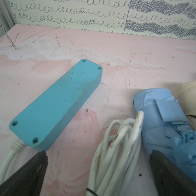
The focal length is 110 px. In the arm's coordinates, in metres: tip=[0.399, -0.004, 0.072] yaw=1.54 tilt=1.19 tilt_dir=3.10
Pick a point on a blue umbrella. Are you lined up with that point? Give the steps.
Blue umbrella: at (163, 117)
Where the gripper would land if lowered straight down: (98, 164)
Offset right in the image ≈ 0.080 m
Offset up in the image ≈ 0.045 m
Image right, in the arm's axes = (cos(yaw), sin(yaw)) = (cos(1.54), sin(1.54)) = (0.031, 1.000)
Image up, in the arm's axes = (-sin(yaw), cos(yaw)) = (-1.000, 0.031)
Move = offset right × image right + offset up × image up = 0.080 × (0.031, 1.000) + 0.045 × (-1.000, 0.031) = (-0.043, 0.081) m
Target = tip + move = (0.399, -0.004) + (-0.043, 0.081) = (0.356, 0.077) m
Distance to move = √((-0.043)² + 0.081²) = 0.092 m
Lined up (within 0.02 m)? 0.092 ≥ 0.02, so no
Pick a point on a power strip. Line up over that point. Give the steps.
Power strip: at (55, 105)
Where the gripper would land if lowered straight down: (98, 164)
Offset right in the image ≈ -0.056 m
Offset up in the image ≈ 0.063 m
Image right, in the arm's axes = (cos(yaw), sin(yaw)) = (cos(1.54), sin(1.54)) = (0.031, 1.000)
Image up, in the arm's axes = (-sin(yaw), cos(yaw)) = (-1.000, 0.031)
Move = offset right × image right + offset up × image up = -0.056 × (0.031, 1.000) + 0.063 × (-1.000, 0.031) = (-0.065, -0.054) m
Target = tip + move = (0.399, -0.004) + (-0.065, -0.054) = (0.334, -0.058) m
Distance to move = √((-0.065)² + (-0.054)²) = 0.085 m
Lined up before the move (within 0.02 m)? 0.085 ≥ 0.02, so no
